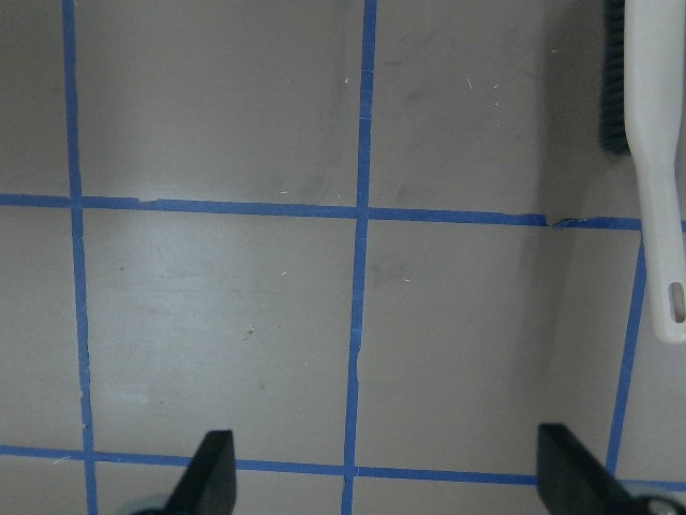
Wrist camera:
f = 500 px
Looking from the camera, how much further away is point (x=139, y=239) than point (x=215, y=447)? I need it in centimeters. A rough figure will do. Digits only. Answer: 29
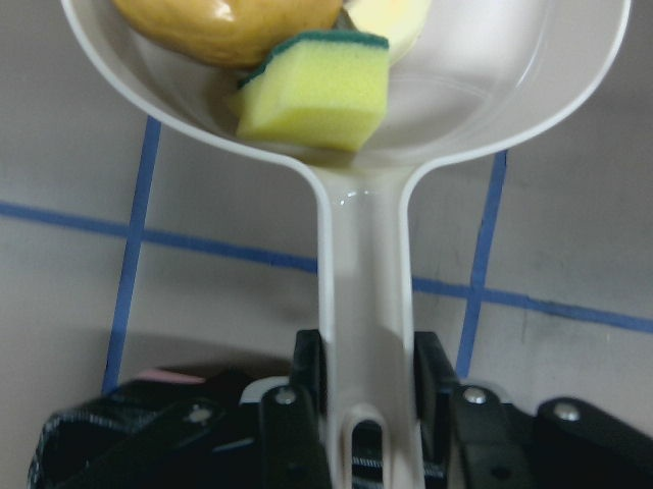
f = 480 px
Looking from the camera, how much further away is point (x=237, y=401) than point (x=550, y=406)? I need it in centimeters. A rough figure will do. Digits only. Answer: 19
